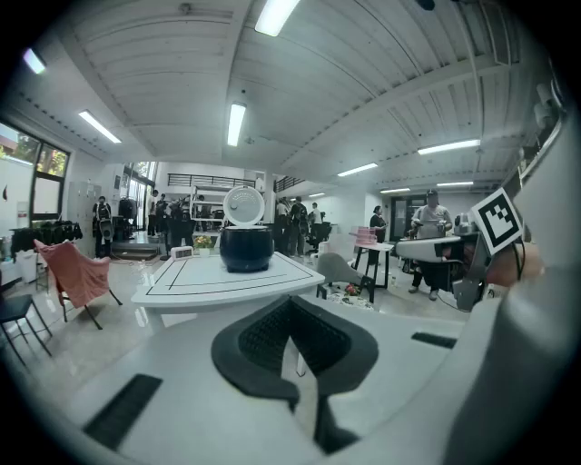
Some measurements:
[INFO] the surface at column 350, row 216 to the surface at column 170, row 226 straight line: 5.8 m.
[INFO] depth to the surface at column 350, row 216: 5.4 m.
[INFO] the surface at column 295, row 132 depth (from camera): 2.5 m.
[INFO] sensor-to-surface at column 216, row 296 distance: 0.4 m.
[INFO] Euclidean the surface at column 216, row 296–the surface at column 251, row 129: 3.1 m.
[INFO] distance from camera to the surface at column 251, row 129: 2.4 m.
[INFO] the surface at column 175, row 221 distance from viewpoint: 2.1 m.
